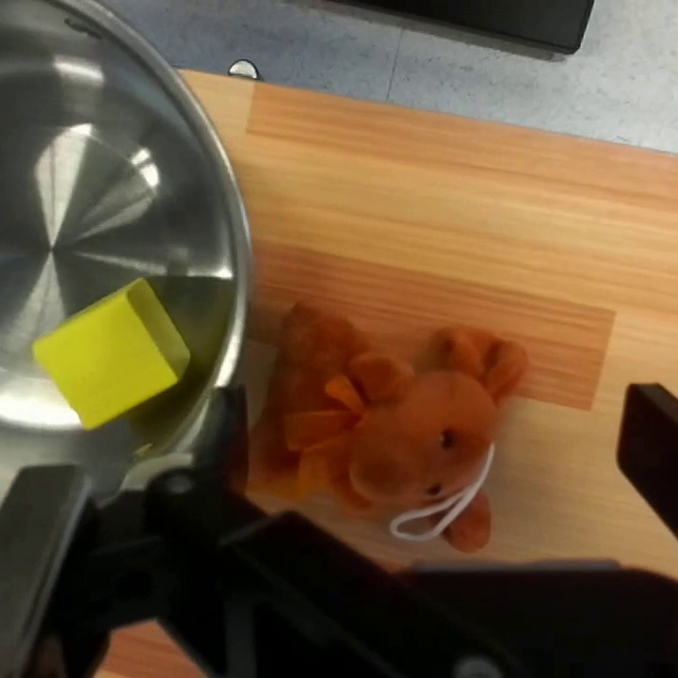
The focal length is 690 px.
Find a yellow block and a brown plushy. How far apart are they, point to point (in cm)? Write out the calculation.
Yellow block: at (112, 356), depth ≈ 20.0 cm
Brown plushy: at (376, 431), depth ≈ 19.9 cm
Offset across the image ≈ 7.9 cm
Depth offset = 20.0 - 19.9 = 0.1 cm
Distance = √(offset across the image² + depth offset²) = √(7.9² + 0.1²) = 7.9 cm
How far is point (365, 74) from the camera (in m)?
0.774
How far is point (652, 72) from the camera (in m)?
0.732
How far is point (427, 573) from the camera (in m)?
0.094
